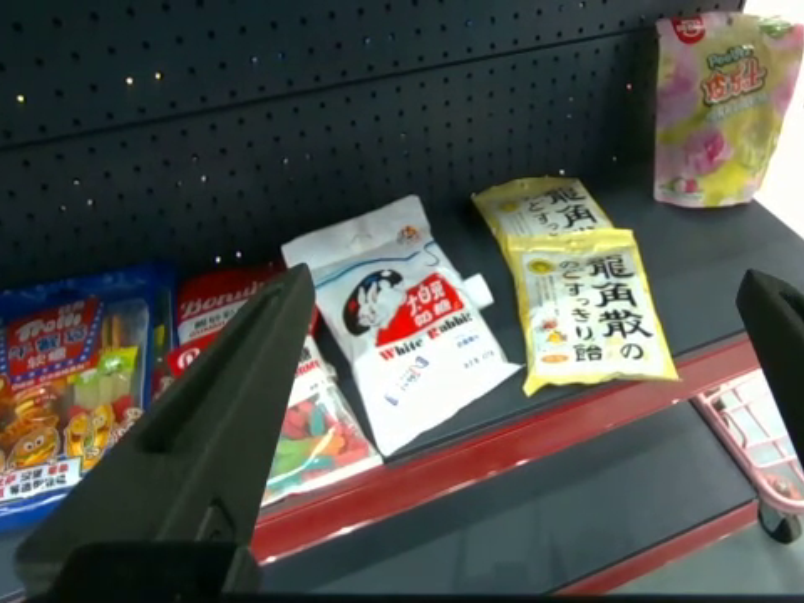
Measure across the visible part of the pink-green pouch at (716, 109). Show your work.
Real size ≈ 15.0 cm
Edges: (655, 108), (785, 111)
Size in the image = √((785 - 655)² + (111 - 108)²) = 130 px
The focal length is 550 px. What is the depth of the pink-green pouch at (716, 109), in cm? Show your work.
Depth = focal length × real size / size in the image = 550 × 15.0 / 130 = 63.5 cm
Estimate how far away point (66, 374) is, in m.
0.447
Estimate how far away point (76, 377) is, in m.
0.445
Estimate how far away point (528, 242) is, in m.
0.577
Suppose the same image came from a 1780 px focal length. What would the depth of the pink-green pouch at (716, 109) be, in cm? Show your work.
Depth = focal length × real size / size in the image = 1780 × 15.0 / 130 = 205.4 cm
